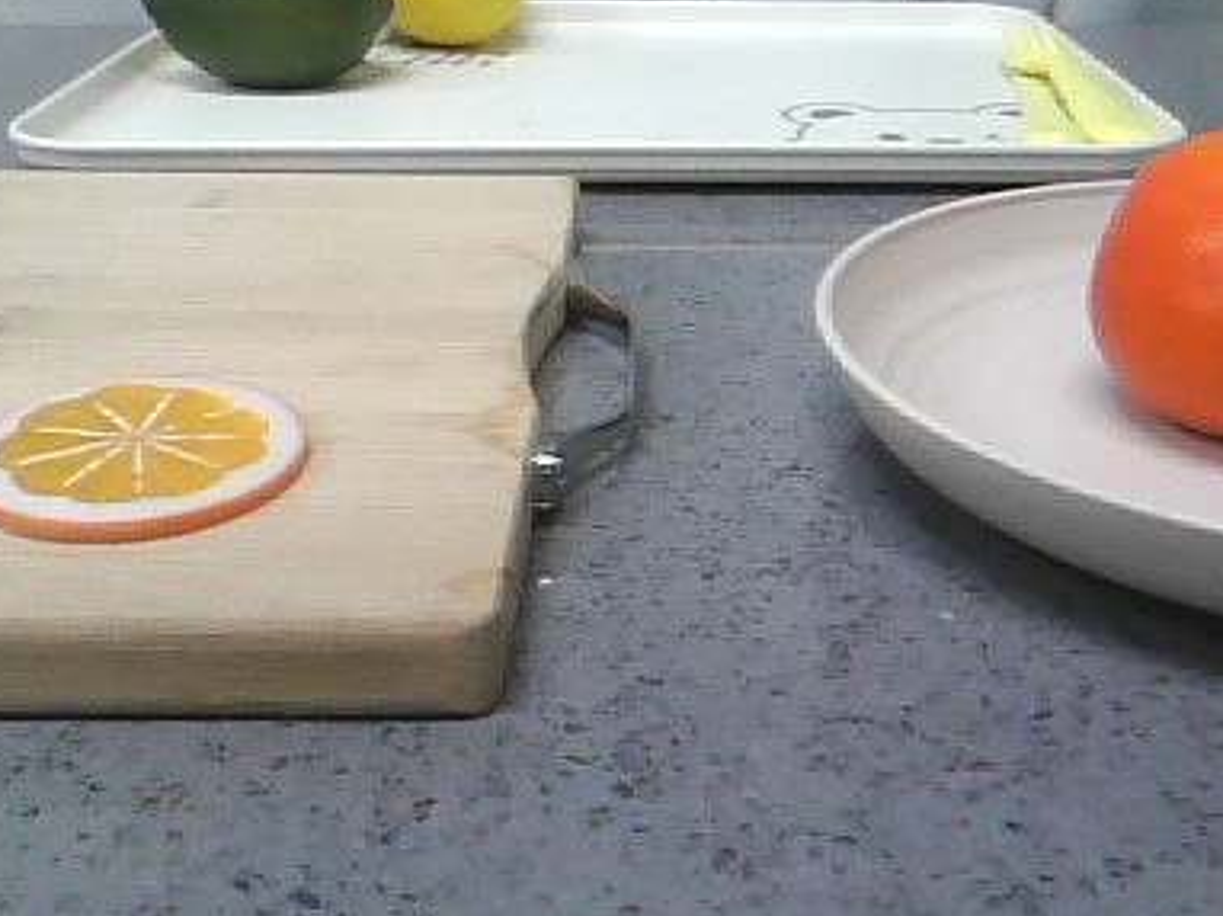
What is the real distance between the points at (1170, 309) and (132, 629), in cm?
18.8
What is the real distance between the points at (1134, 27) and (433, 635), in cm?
64.7
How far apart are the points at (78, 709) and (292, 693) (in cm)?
3.2
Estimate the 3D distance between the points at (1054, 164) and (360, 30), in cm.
26.6
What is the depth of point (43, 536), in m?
0.248
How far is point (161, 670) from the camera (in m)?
0.229
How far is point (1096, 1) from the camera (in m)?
0.757
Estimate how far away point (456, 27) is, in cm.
65.7
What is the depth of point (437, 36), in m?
0.662
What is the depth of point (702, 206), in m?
0.489
